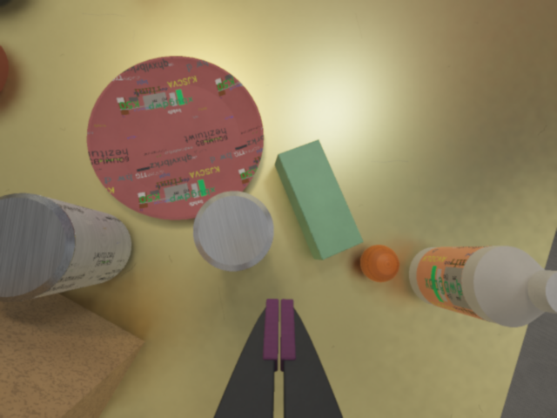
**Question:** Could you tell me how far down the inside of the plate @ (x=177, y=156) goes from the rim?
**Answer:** 1 cm

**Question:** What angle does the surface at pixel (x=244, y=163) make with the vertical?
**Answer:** 67°

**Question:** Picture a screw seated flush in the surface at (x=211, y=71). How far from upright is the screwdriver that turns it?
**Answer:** 28°

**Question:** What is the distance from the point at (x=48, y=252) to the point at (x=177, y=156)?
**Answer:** 16 cm

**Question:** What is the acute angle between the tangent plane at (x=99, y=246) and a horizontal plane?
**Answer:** 90°

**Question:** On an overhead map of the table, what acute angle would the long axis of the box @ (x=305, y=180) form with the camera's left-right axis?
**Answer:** 68°

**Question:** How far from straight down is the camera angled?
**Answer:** 10°

